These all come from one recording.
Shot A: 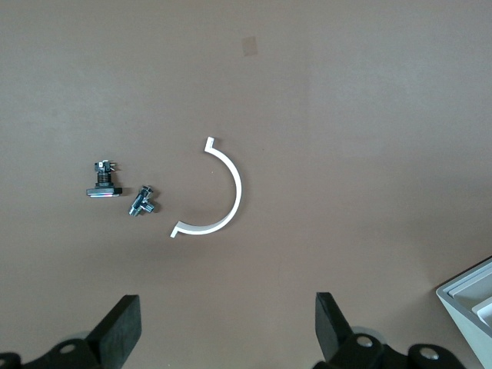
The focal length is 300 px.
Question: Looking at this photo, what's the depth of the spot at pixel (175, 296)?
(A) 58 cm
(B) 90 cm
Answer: (A) 58 cm

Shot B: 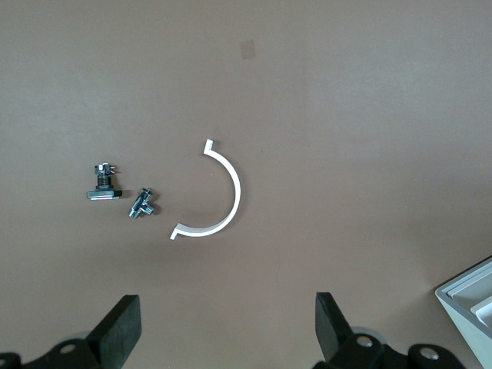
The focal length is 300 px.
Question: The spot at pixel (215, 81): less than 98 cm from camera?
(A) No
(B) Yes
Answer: (B) Yes

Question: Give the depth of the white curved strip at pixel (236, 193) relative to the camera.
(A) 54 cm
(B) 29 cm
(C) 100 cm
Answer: (A) 54 cm

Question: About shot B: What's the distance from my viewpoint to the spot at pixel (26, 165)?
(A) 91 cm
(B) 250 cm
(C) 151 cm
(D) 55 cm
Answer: (D) 55 cm

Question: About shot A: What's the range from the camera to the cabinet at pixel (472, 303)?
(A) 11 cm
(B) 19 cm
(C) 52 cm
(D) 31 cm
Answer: (C) 52 cm

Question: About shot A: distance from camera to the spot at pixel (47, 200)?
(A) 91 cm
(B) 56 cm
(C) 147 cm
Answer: (B) 56 cm

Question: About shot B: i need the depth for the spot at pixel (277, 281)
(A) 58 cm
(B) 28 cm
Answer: (A) 58 cm

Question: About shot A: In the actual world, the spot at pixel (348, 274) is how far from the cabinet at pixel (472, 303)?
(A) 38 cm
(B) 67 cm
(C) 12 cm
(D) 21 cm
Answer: (D) 21 cm

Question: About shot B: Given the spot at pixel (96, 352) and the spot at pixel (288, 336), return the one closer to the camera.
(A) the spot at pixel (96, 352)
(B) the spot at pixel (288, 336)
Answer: (A) the spot at pixel (96, 352)

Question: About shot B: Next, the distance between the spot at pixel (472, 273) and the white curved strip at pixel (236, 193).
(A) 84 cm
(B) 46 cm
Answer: (B) 46 cm

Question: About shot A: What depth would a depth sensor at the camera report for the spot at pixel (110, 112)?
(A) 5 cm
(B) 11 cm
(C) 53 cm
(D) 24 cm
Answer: (C) 53 cm

